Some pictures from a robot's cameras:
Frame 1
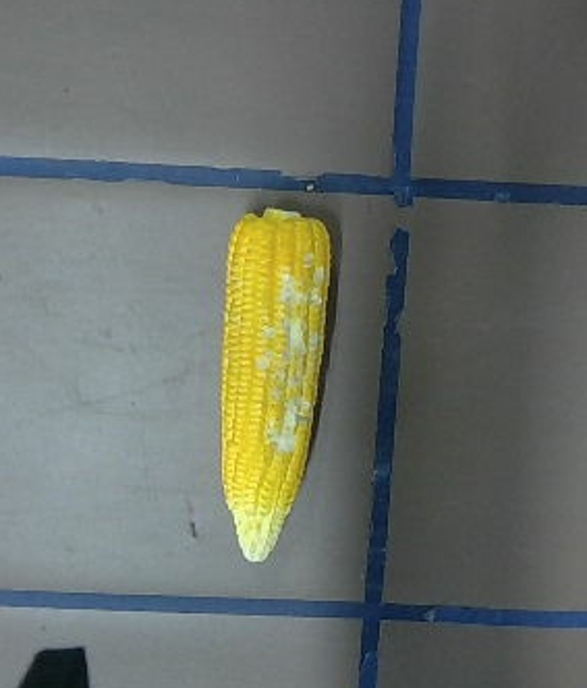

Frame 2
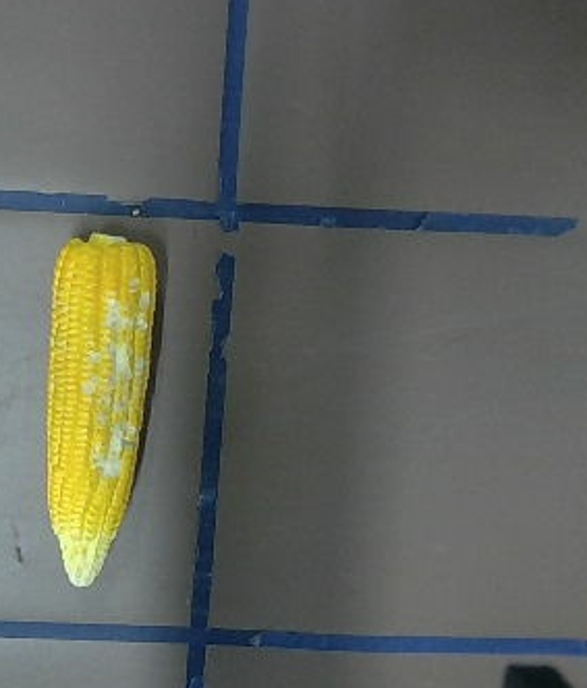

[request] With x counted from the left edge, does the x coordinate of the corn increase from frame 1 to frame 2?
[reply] no
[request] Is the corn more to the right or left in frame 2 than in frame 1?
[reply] left
